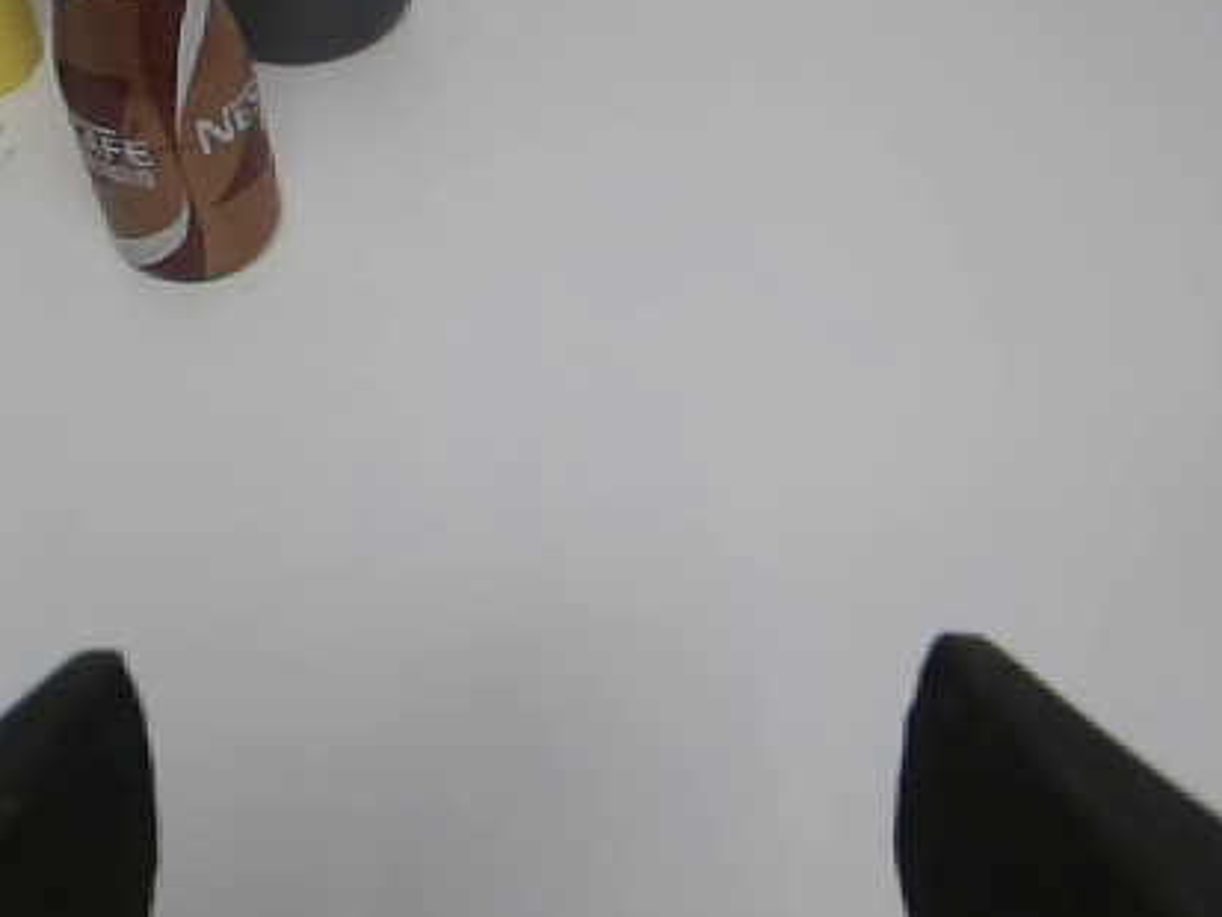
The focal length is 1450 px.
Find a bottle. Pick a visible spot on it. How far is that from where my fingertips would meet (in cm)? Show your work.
Where the fingertips would meet: at (533, 759), depth ≈ 12.1 cm
Bottle: at (149, 51), depth ≈ 39.8 cm
Forward = object depth - fingertip depth = 39.8 - 12.1 = 27.7 cm
Right of the fingertips ≈ -10.7 cm
Down from the fingertips ≈ -13.6 cm
Distance = √(forward² + right² + down²) = √(27.7² + (-10.7)² + (-13.6)²) = 32.7 cm
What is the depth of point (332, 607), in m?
0.388
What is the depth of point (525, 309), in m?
0.452
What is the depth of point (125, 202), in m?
0.435
